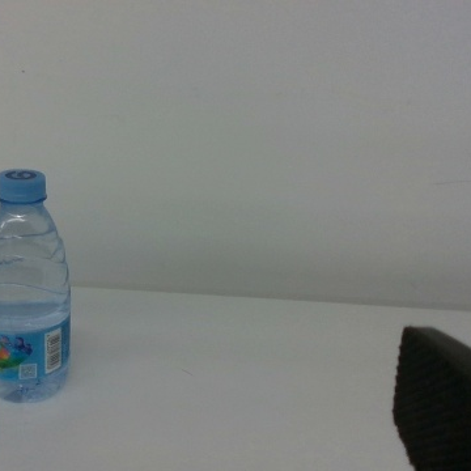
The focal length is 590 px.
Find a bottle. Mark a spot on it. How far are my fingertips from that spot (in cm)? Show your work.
Where the fingertips would meet: at (198, 397), depth ≈ 11.9 cm
Bottle: at (21, 270), depth ≈ 41.6 cm
Forward = object depth - fingertip depth = 41.6 - 11.9 = 29.7 cm
Right of the fingertips ≈ -10.6 cm
Down from the fingertips ≈ -1.0 cm
Total distance = √(forward² + right² + down²) = √(29.7² + (-10.6)² + (-1.0)²) = 31.6 cm
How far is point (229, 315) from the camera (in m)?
0.591
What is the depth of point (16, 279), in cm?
41.6
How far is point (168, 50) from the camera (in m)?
0.593
